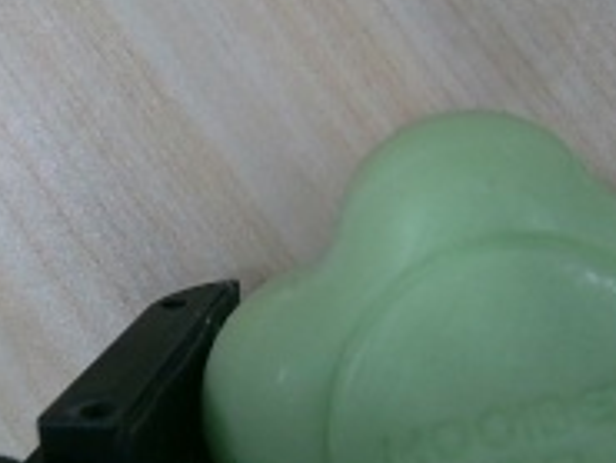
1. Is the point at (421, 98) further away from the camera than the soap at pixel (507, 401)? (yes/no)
yes
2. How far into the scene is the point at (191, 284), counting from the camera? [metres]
Roughly 0.108m from the viewpoint.
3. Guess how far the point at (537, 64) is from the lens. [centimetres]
It's roughly 10.2cm from the lens.
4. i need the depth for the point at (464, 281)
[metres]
Around 0.064m.
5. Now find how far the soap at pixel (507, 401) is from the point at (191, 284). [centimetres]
Straight line: 5.7cm.
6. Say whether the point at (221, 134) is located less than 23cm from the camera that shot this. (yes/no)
yes
